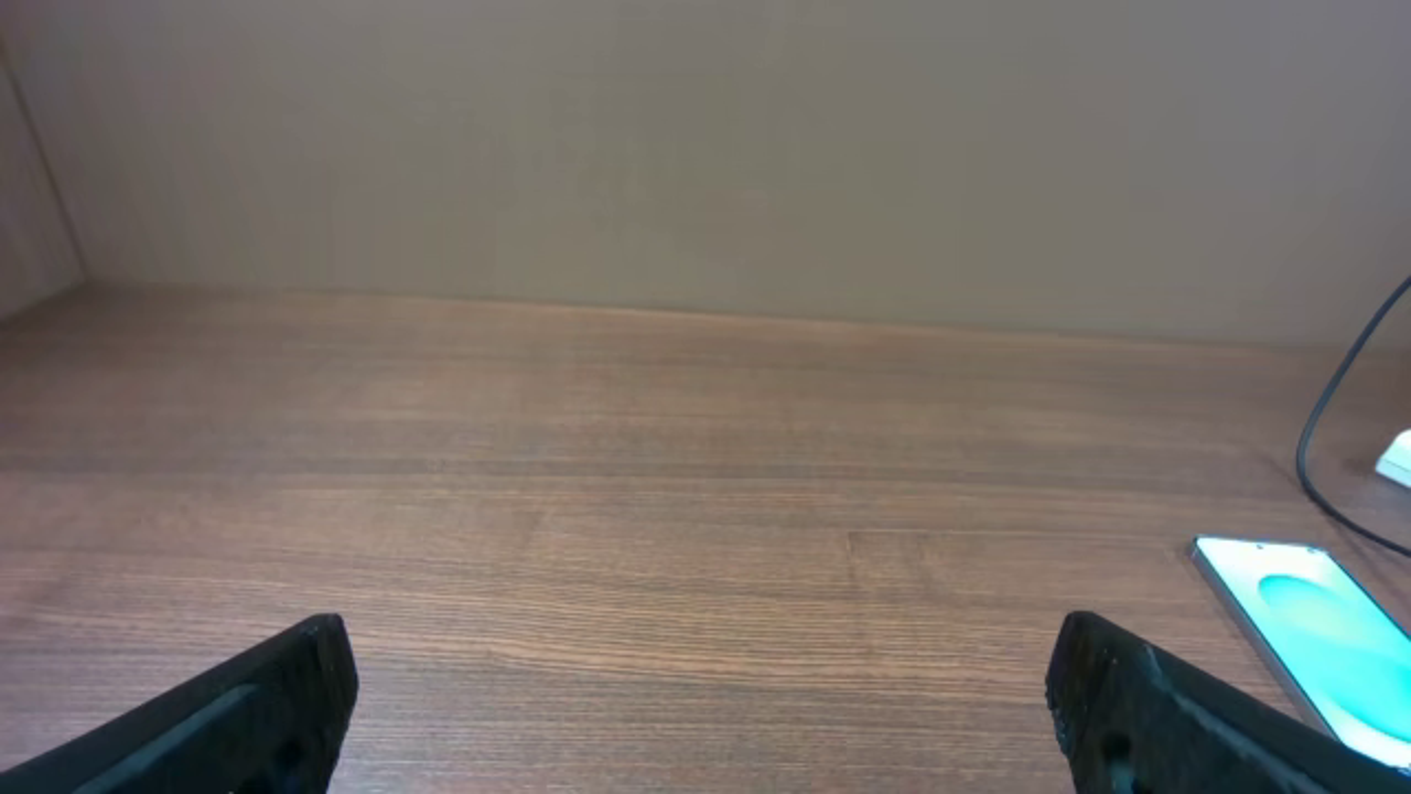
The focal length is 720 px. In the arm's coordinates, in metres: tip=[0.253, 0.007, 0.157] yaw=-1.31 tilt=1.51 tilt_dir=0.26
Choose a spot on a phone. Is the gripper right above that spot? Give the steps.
Phone: at (1334, 649)
Spot straight below the gripper: below the image
Error right in the image ≈ 0.297 m
Error up in the image ≈ 0.160 m
Image right, in the arm's axes = (cos(yaw), sin(yaw)) = (cos(-1.31), sin(-1.31)) = (0.258, -0.966)
Image up, in the arm's axes = (-sin(yaw), cos(yaw)) = (0.966, 0.258)
Move = error right × image right + error up × image up = 0.297 × (0.258, -0.966) + 0.160 × (0.966, 0.258) = (0.231, -0.246) m
Goal = tip + move = (0.253, 0.007) + (0.231, -0.246) = (0.484, -0.239) m
Distance to move = √(0.231² + (-0.246)²) = 0.337 m
Lined up (within 0.02 m)? 0.337 ≥ 0.02, so no
